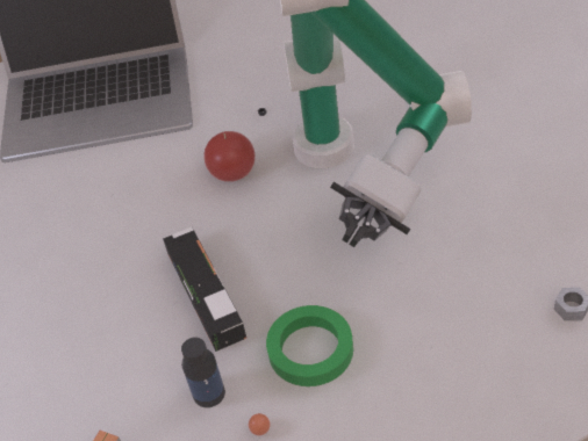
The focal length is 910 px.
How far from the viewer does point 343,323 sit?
1.18 m

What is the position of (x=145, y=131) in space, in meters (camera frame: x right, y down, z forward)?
(-0.244, -0.146, 1.506)

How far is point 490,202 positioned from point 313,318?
32.9 centimetres

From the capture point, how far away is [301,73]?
4.239ft

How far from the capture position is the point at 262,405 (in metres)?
1.14

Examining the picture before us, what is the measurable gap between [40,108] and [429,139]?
28.43 inches

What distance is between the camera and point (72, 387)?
1192 mm

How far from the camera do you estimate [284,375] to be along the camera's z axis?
115.3cm

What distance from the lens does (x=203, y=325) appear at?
3.984 feet

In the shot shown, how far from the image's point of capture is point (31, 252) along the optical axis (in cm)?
136.6

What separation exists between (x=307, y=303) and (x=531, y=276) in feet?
0.99

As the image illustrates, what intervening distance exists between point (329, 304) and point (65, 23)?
75.1cm

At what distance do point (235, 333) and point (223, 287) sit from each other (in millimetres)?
70

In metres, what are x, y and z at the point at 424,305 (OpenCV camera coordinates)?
(0.174, 0.114, 1.219)

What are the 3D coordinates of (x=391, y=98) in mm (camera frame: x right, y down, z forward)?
(159, -201, 1512)

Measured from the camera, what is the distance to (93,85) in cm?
160.6

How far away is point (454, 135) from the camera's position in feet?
4.71

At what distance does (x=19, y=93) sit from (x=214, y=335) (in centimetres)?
69.2
